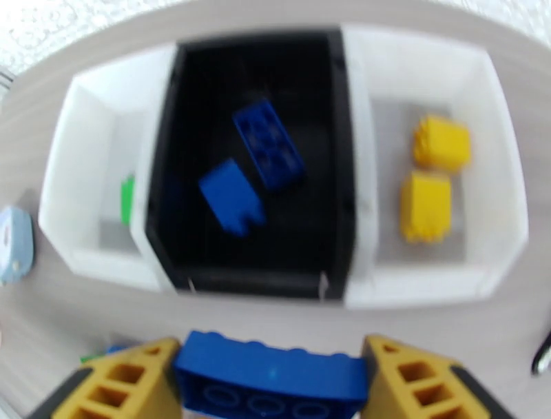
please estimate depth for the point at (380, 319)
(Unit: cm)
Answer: Roughly 20.3 centimeters from the viewpoint.
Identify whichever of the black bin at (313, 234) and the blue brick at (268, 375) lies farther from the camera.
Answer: Farther: the black bin
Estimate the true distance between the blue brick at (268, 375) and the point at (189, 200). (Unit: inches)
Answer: It's about 6.0 inches.
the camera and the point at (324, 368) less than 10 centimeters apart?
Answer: Yep.
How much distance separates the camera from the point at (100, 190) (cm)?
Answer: Its depth is about 25.1 centimeters.
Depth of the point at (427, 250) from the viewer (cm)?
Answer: The camera is 20.4 centimeters from the point at (427, 250).
